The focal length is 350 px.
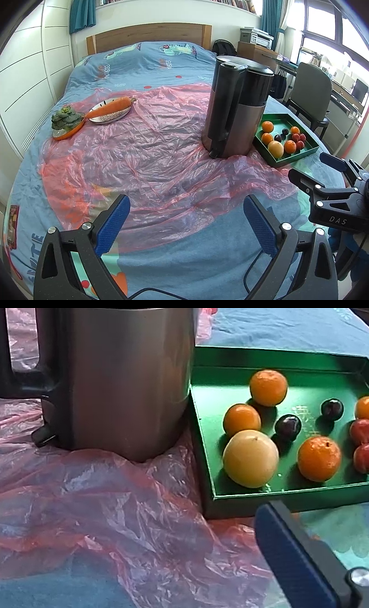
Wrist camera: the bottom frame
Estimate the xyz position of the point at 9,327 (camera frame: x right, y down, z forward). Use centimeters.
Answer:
(-23.8, -17.6, 40.4)

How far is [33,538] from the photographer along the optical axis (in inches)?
9.63

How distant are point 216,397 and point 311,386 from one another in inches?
5.68

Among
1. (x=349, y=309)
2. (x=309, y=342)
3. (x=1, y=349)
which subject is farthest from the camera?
(x=349, y=309)

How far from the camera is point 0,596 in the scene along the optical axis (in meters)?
0.212

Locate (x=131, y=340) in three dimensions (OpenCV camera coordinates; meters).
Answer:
(-0.036, -0.082, 0.229)

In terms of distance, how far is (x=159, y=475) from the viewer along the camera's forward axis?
11.90 inches

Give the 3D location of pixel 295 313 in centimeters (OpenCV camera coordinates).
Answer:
(22.2, -26.1, 59.2)

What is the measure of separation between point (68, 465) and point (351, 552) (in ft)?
0.876

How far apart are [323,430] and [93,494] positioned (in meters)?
0.267

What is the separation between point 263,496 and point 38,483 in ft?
0.608

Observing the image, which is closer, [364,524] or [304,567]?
[304,567]

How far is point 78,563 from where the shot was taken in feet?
0.779

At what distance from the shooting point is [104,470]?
0.937 ft

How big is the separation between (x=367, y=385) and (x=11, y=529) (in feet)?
1.613

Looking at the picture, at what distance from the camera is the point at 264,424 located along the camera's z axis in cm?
37.6

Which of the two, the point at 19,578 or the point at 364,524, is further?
the point at 364,524

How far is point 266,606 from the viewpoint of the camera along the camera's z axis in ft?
0.779

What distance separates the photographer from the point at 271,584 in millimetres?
245

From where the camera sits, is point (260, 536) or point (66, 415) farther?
point (66, 415)

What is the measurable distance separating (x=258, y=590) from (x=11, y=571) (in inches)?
7.17

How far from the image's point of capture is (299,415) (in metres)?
0.394

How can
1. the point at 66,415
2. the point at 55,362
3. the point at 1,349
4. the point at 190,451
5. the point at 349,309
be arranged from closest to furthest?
1. the point at 1,349
2. the point at 55,362
3. the point at 66,415
4. the point at 190,451
5. the point at 349,309
